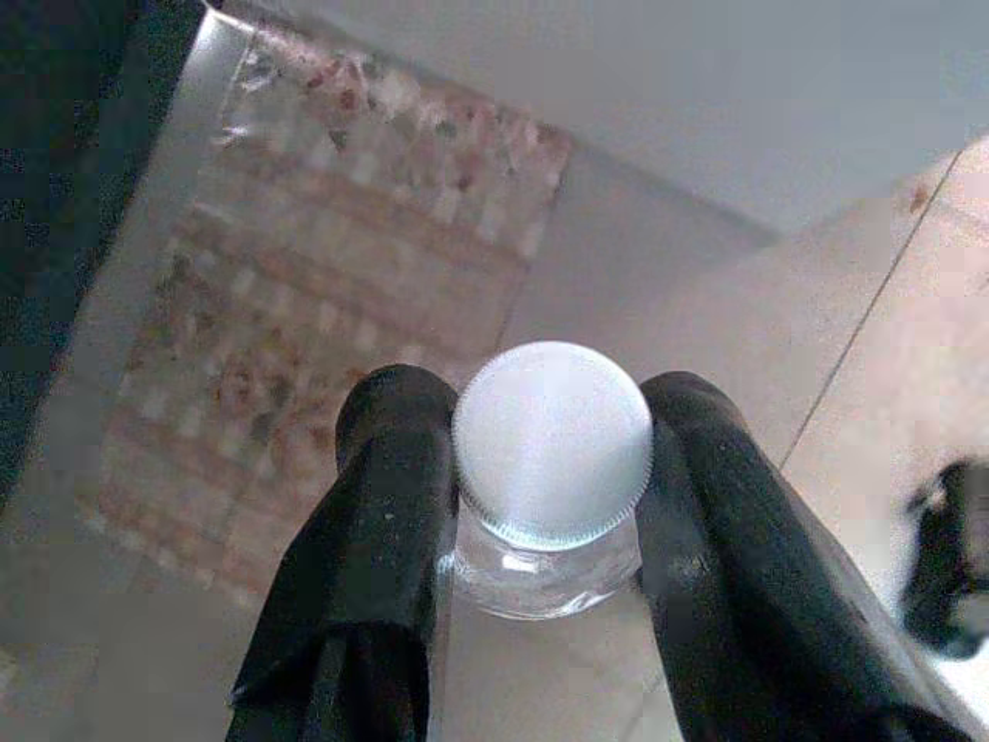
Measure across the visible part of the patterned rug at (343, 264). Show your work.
Physical size: about 63.6 cm
Opposite edges: (211, 585), (420, 79)
Size in pixels = sqrt((420 - 211)^2 + (585 - 79)^2) = 547 px
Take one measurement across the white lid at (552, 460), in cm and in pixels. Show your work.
Physical size: about 2.9 cm
Opposite edges: (552, 342), (552, 549)
Size in pixels = 549 - 342 = 207 px
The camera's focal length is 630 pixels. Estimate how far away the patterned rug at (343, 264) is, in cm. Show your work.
Distance = focal length * physical size / size in pixels = 630 * 63.6 / 547 = 73.3 cm
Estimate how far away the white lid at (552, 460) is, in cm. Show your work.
Distance = focal length * physical size / size in pixels = 630 * 2.9 / 207 = 8.8 cm
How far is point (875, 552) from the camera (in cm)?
67.5
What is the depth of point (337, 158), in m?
0.703
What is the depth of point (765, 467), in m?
0.069
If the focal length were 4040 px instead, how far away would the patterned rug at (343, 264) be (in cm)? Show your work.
Distance = focal length * physical size / size in pixels = 4040 * 63.6 / 547 = 469.7 cm
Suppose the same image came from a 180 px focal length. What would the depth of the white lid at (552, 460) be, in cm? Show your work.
Distance = focal length * physical size / size in pixels = 180 * 2.9 / 207 = 2.5 cm
